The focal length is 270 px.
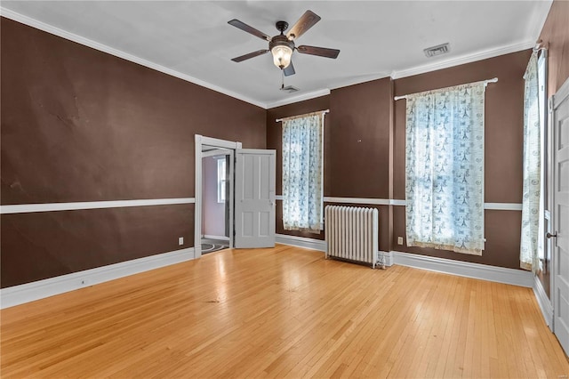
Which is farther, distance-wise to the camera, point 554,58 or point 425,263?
point 425,263

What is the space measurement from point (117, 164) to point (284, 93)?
3294 millimetres

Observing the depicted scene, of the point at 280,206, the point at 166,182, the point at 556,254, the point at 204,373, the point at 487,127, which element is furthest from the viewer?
the point at 280,206

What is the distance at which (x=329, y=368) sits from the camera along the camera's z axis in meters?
1.92

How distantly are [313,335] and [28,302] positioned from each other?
3128 mm

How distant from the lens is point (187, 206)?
4637 millimetres

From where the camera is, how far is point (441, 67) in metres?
4.02

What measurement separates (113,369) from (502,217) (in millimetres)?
4557

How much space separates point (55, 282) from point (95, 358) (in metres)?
1.74

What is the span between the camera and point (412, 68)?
13.9 ft

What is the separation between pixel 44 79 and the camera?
3137 millimetres

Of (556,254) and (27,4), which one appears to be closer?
(556,254)

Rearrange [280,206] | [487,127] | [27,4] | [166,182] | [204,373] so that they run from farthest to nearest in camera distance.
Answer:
[280,206]
[166,182]
[487,127]
[27,4]
[204,373]

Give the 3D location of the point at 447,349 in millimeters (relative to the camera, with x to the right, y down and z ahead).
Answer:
(1295, 1267, 2152)

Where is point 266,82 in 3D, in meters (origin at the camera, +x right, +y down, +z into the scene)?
(-0.33, -1.91, 4.84)

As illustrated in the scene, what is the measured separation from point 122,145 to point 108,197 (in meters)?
0.75

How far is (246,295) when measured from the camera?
3178 mm

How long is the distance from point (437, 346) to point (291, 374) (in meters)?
1.24

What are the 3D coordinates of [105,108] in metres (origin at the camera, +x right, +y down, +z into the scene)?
(-2.42, -1.10, 3.66)

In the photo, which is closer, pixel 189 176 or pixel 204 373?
pixel 204 373

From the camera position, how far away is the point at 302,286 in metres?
3.46

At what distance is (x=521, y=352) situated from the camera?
82.7 inches

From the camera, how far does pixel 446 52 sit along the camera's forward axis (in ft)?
12.0
